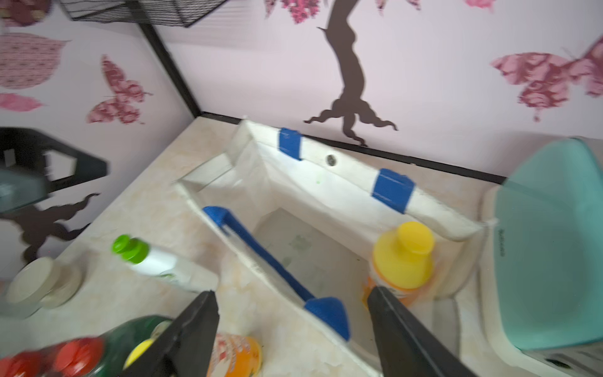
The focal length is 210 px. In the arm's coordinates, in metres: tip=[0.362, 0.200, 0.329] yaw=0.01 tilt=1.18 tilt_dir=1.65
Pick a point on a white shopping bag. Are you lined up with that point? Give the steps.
White shopping bag: at (300, 208)
Where the gripper would land if lowered straight down: (326, 356)
Error right in the image: about -0.031 m
Error up in the image: about 0.219 m
Image right, in the arm's axes = (cos(yaw), sin(yaw)) = (cos(0.01), sin(0.01)) = (1.000, 0.010)
Image up, in the arm's axes = (-sin(yaw), cos(yaw)) = (-0.010, 1.000)
Move = error right * image right + error up * image up = -0.031 * (1.000, 0.010) + 0.219 * (-0.010, 1.000) = (-0.033, 0.219) m
Goal = tip + move = (0.362, 0.200) + (-0.033, 0.219) = (0.329, 0.419) m
Length of the move = sqrt((-0.033)^2 + 0.219^2) = 0.221 m
Lined up (within 0.02 m)? 0.221 >= 0.02, so no
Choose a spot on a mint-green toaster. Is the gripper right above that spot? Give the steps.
Mint-green toaster: at (541, 271)
Where the gripper would land if lowered straight down: (326, 356)
Error right in the image: about 0.260 m
Error up in the image: about 0.065 m
Image right, in the arm's axes = (cos(yaw), sin(yaw)) = (cos(0.01), sin(0.01)) = (1.000, 0.010)
Image up, in the arm's axes = (-sin(yaw), cos(yaw)) = (-0.010, 1.000)
Move = error right * image right + error up * image up = 0.260 * (1.000, 0.010) + 0.065 * (-0.010, 1.000) = (0.259, 0.068) m
Goal = tip + move = (0.362, 0.200) + (0.259, 0.068) = (0.621, 0.268) m
Length of the move = sqrt(0.259^2 + 0.068^2) = 0.268 m
Lined up (within 0.02 m)? 0.268 >= 0.02, so no
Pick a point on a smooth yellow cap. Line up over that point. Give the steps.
Smooth yellow cap: at (403, 262)
Where the gripper would land if lowered straight down: (326, 356)
Error right in the image: about 0.085 m
Error up in the image: about 0.052 m
Image right, in the arm's axes = (cos(yaw), sin(yaw)) = (cos(0.01), sin(0.01)) = (1.000, 0.010)
Image up, in the arm's axes = (-sin(yaw), cos(yaw)) = (-0.010, 1.000)
Move = error right * image right + error up * image up = 0.085 * (1.000, 0.010) + 0.052 * (-0.010, 1.000) = (0.084, 0.053) m
Goal = tip + move = (0.362, 0.200) + (0.084, 0.053) = (0.446, 0.253) m
Length of the move = sqrt(0.084^2 + 0.053^2) = 0.099 m
Already lined up (within 0.02 m)? 0.099 >= 0.02, so no
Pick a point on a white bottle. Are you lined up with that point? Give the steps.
White bottle: at (149, 261)
Where the gripper would land if lowered straight down: (326, 356)
Error right in the image: about -0.235 m
Error up in the image: about 0.091 m
Image right, in the arm's axes = (cos(yaw), sin(yaw)) = (cos(0.01), sin(0.01)) = (1.000, 0.010)
Image up, in the arm's axes = (-sin(yaw), cos(yaw)) = (-0.010, 1.000)
Move = error right * image right + error up * image up = -0.235 * (1.000, 0.010) + 0.091 * (-0.010, 1.000) = (-0.236, 0.089) m
Goal = tip + move = (0.362, 0.200) + (-0.236, 0.089) = (0.126, 0.289) m
Length of the move = sqrt((-0.236)^2 + 0.089^2) = 0.252 m
Lined up (within 0.02 m)? 0.252 >= 0.02, so no
